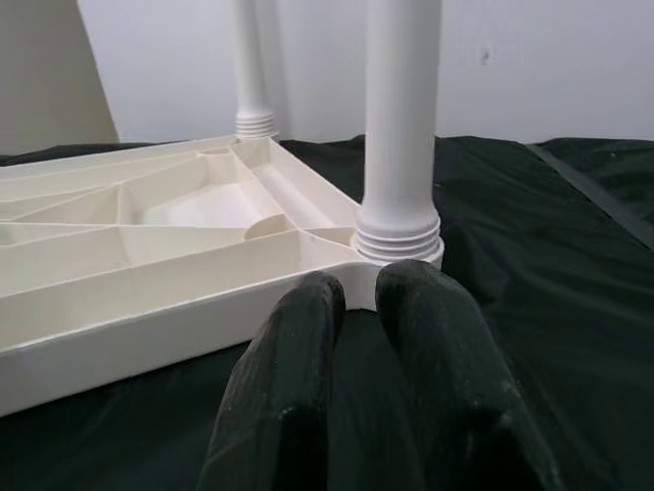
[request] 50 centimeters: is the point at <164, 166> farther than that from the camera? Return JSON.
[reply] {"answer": false}
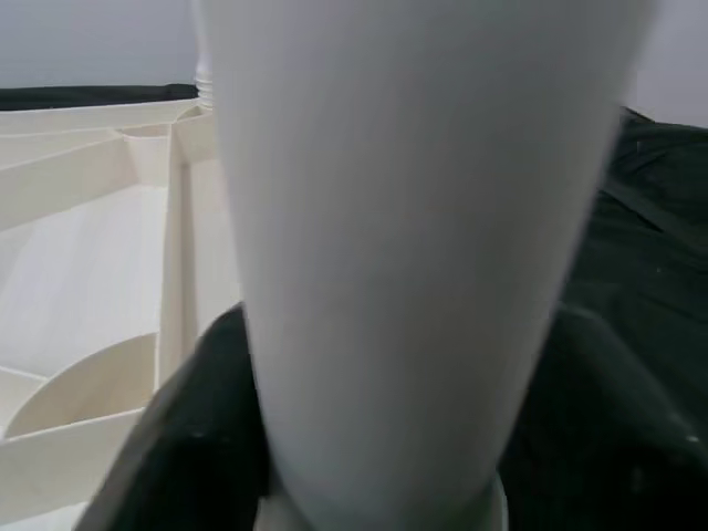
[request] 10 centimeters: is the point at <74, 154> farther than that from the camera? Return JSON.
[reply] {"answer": true}
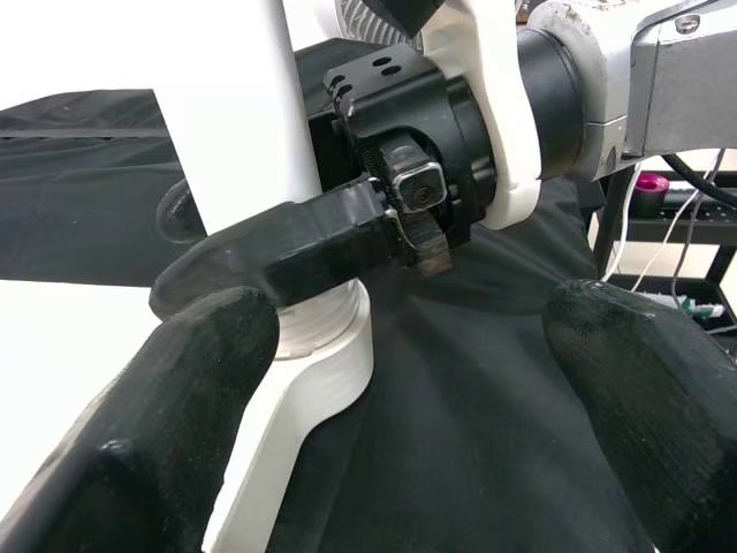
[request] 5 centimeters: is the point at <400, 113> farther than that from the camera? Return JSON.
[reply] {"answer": true}
